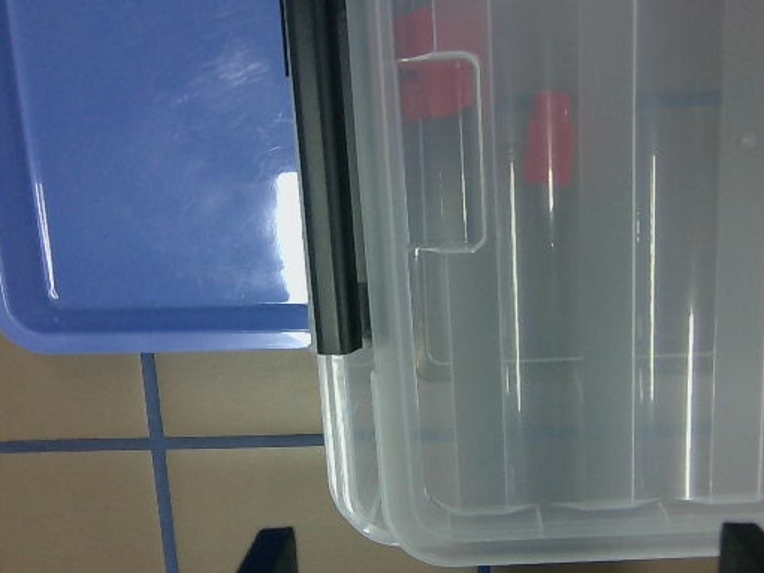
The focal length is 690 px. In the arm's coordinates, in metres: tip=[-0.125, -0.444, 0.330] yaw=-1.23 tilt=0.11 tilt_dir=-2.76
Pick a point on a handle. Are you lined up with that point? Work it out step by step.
Handle: at (323, 141)
Going straight down, the gripper lands at: (464, 272)
Offset right in the image ≈ -0.062 m
Offset up in the image ≈ 0.090 m
Image right, in the arm's axes = (cos(yaw), sin(yaw)) = (cos(-1.23), sin(-1.23)) = (0.334, -0.942)
Image up, in the arm's axes = (-sin(yaw), cos(yaw)) = (0.942, 0.334)
Move = offset right × image right + offset up × image up = -0.062 × (0.334, -0.942) + 0.090 × (0.942, 0.334) = (0.064, 0.088) m
New position = tip + move = (-0.125, -0.444) + (0.064, 0.088) = (-0.061, -0.356) m
Distance to move = √(0.064² + 0.088²) = 0.109 m
Lined up (within 0.02 m)? 0.109 ≥ 0.02, so no
